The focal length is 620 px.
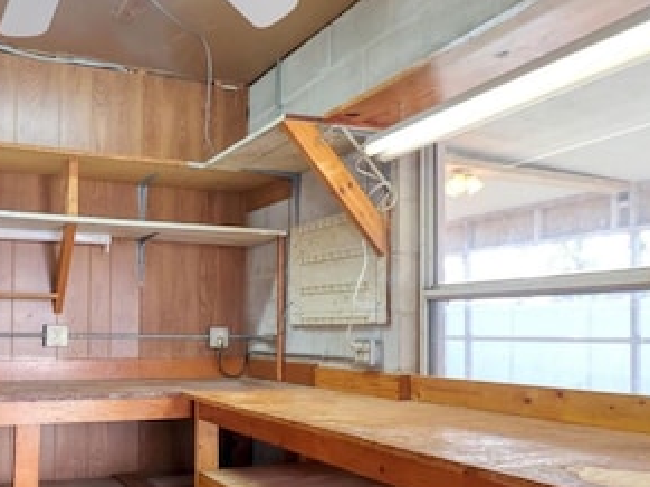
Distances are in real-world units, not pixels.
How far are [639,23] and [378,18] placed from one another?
1.11 metres

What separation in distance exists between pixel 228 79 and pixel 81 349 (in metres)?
1.45

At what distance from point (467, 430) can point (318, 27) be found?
68.0 inches

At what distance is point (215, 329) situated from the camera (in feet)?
9.85

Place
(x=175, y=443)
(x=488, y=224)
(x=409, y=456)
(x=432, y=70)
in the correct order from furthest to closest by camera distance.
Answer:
(x=175, y=443) → (x=488, y=224) → (x=432, y=70) → (x=409, y=456)

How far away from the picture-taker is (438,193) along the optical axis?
2.31 m

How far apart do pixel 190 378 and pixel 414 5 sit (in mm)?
1774

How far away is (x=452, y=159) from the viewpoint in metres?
2.34

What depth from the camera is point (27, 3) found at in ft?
5.01

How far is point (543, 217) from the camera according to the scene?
228 centimetres

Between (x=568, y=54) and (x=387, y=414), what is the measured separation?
957 millimetres

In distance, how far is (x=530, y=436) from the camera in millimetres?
1471

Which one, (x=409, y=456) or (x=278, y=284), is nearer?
(x=409, y=456)

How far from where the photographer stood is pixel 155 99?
9.42 feet

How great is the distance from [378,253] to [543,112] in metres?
0.65

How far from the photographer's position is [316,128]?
2.28 metres

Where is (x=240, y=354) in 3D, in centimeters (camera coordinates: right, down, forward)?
(-43, 56, 308)

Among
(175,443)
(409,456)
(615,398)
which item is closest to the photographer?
(409,456)

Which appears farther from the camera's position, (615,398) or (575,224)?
(575,224)

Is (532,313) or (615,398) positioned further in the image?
(532,313)

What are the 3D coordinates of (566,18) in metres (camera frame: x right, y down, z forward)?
(0.56, -0.53, 1.81)

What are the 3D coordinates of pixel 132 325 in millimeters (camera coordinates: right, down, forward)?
(-898, 378, 2789)

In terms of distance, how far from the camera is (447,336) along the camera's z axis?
226cm
